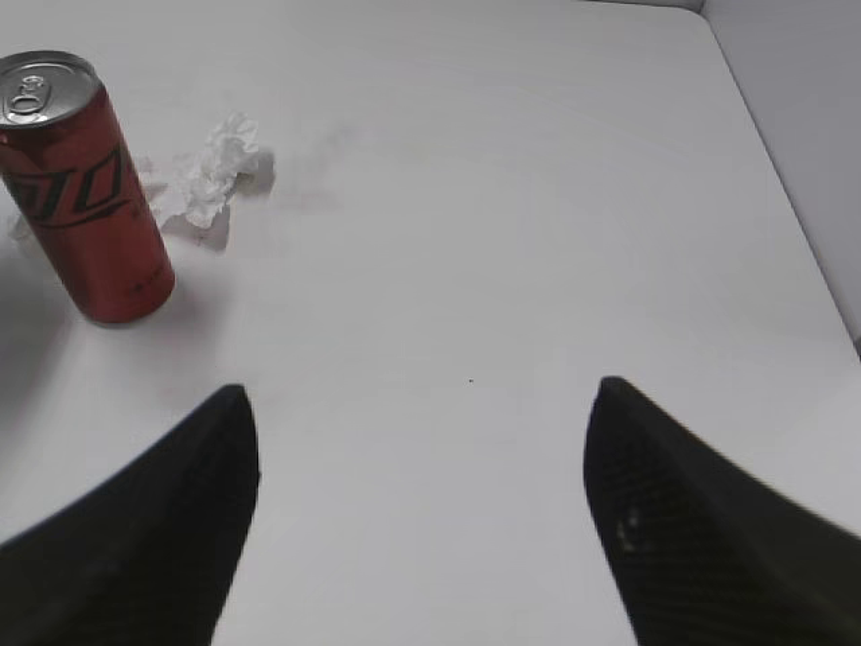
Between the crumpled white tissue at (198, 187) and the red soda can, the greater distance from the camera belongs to the crumpled white tissue.
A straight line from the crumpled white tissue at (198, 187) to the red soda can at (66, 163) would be 136 mm long.
